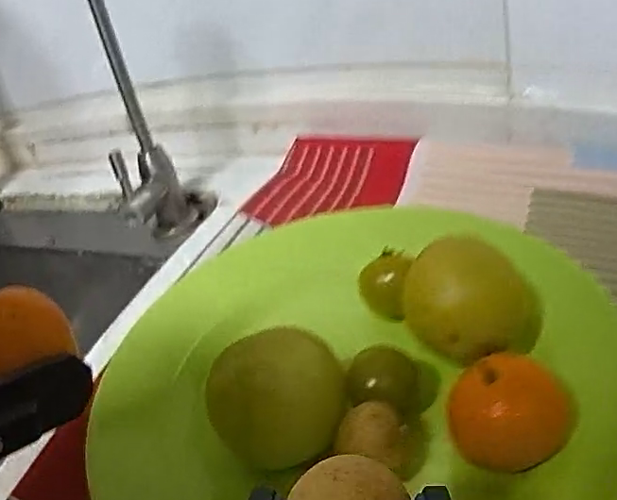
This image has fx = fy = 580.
The estimated depth of pixel column 103, row 304 from the camera is 364 mm.
In terms of distance to the camera, between pixel column 535, row 185 and pixel column 209, row 102 the larger belongs to pixel column 209, row 102.
Pixel column 548, row 140 and pixel column 91, row 103 differ in depth, and the closer of them is pixel column 548, row 140.
Relative to the camera, pixel column 496, row 375 sits at a depth of 173 mm.
The depth of pixel column 464, row 400 is 176 mm.
